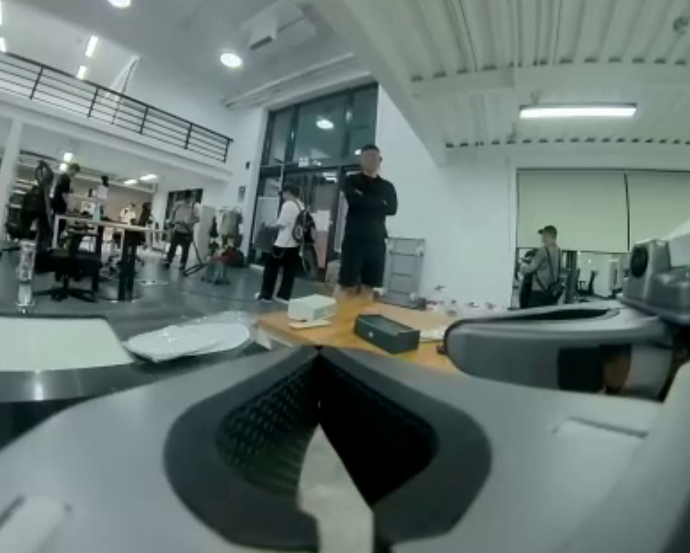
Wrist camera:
Does the bag near (x=192, y=338) sit beyond the 1 ft mark from the camera? Write 1 for yes and 0 for no.
1
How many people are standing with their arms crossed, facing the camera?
One
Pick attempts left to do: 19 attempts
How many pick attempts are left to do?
19 attempts
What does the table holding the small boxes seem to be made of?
Wood
For this image, is the camera closer to point (x=333, y=210) or not, when compared with point (x=397, y=0)? Write 1 for yes and 0 for no.
0
Where along the depth axis is point (x=349, y=6), counting from the camera? Roughly is fine.
Depth: 4 ft.
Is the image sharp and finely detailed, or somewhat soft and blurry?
Somewhat soft and blurry
